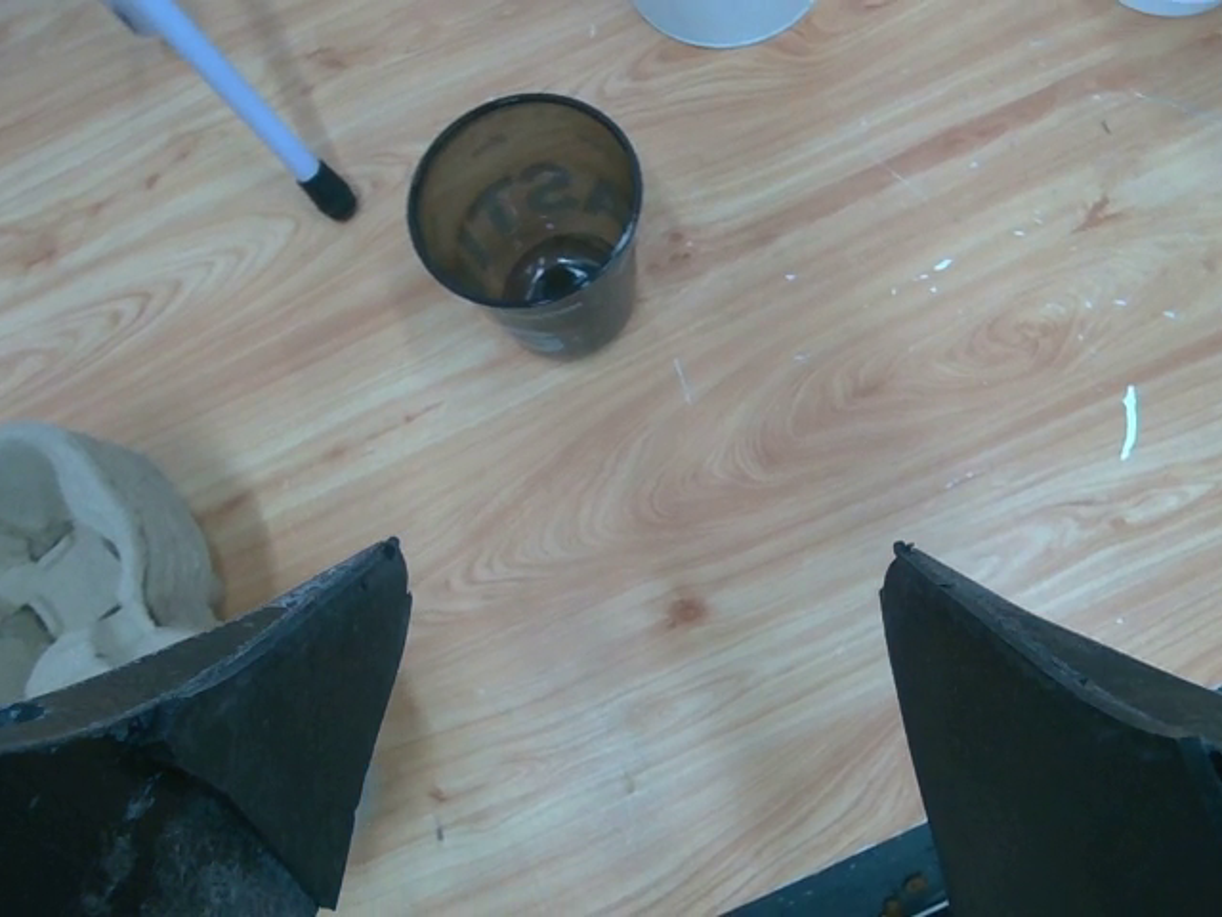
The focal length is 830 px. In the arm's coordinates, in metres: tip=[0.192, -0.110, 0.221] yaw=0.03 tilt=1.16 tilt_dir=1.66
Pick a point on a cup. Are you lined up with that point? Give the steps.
Cup: pixel (527, 180)
Spot straight below the gripper: (705, 636)
Gap right in the picture ≈ -0.072 m
Gap up in the picture ≈ 0.189 m
Picture right, in the arm's axes = (cos(yaw), sin(yaw)) = (cos(0.03), sin(0.03)) = (1.000, 0.030)
Picture up, in the arm's axes = (-sin(yaw), cos(yaw)) = (-0.030, 1.000)
Move = gap right · picture right + gap up · picture up = -0.072 · (1.000, 0.030) + 0.189 · (-0.030, 1.000) = (-0.078, 0.187) m
Target = tip + move = (0.192, -0.110) + (-0.078, 0.187) = (0.114, 0.077) m
Length of the move = √((-0.078)² + 0.187²) = 0.203 m
Lined up (within 0.02 m)? 0.203 ≥ 0.02, so no
